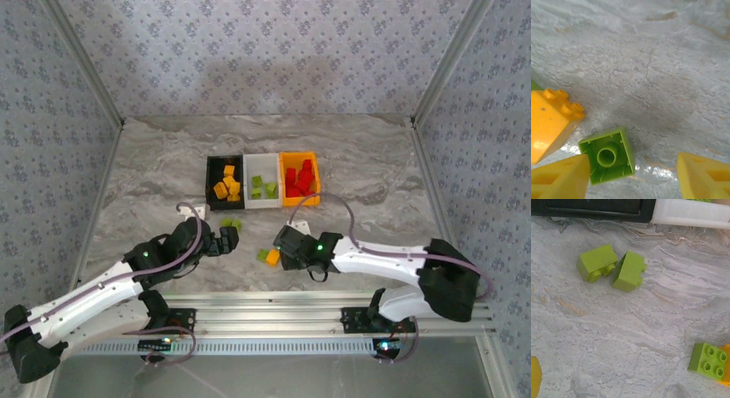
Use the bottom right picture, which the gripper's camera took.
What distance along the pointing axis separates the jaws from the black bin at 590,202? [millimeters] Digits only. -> 163
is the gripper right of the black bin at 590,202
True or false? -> true
